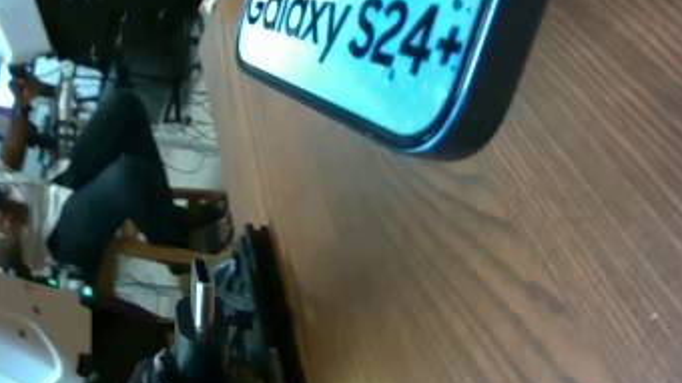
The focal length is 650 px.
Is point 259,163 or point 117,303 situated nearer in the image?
point 117,303

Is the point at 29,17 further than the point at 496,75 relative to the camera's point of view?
Yes

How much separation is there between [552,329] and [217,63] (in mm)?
580

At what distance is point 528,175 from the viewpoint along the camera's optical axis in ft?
1.045

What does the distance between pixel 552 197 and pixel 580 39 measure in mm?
70

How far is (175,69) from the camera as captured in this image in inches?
156.86

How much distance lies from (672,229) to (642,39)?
0.077 metres

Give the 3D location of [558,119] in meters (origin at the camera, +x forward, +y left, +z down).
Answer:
(0.309, -0.094, -0.032)

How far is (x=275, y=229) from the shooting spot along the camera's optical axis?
549mm

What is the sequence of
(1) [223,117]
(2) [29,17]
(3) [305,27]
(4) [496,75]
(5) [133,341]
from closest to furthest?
(4) [496,75]
(3) [305,27]
(2) [29,17]
(5) [133,341]
(1) [223,117]

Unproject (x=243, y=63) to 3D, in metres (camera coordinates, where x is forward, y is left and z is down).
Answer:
(0.121, 0.018, -0.024)

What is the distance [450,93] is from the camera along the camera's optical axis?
7.5cm

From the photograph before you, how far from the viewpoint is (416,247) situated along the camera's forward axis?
381 millimetres

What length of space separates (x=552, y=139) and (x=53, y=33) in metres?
0.218

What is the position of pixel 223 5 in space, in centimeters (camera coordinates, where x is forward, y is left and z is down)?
(80.8, 14.9, -23.8)

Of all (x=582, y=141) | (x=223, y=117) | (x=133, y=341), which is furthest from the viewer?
(x=223, y=117)

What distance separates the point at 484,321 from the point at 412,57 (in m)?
0.264

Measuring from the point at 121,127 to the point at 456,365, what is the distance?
2383mm

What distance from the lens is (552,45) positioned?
31.9cm

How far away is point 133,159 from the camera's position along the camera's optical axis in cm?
232.3

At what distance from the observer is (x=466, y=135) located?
7.8 centimetres

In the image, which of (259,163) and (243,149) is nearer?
(259,163)

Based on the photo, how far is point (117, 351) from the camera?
15.05 inches
